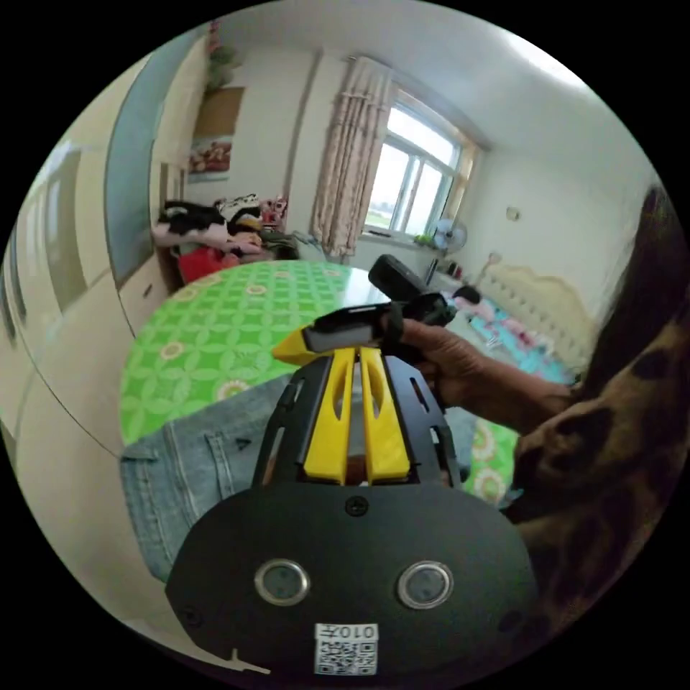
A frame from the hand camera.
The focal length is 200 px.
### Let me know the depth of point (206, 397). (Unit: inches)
12.0 in

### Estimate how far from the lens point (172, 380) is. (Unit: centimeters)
30.4 cm

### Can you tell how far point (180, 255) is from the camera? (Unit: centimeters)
80.8 cm

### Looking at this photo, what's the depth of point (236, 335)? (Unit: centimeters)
44.7 cm

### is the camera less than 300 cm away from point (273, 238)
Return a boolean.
true

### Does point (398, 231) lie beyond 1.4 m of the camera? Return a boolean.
true

